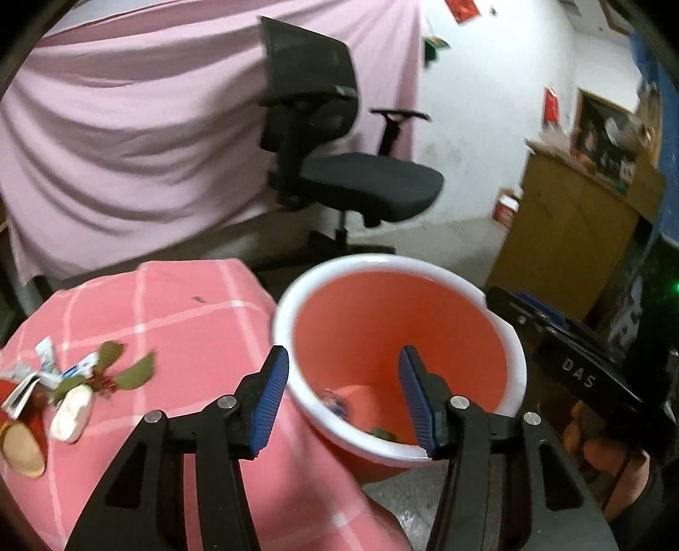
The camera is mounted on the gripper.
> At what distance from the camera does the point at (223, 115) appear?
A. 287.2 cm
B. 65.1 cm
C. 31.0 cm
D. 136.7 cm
B
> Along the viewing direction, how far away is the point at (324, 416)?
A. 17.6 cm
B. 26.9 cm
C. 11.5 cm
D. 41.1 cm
A
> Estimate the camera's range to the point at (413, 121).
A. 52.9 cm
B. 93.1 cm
B
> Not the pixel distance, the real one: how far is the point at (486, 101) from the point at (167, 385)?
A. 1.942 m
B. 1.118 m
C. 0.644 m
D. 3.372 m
A
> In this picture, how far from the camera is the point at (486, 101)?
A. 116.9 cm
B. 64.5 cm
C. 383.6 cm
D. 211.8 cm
A
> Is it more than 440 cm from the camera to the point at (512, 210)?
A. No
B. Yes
A
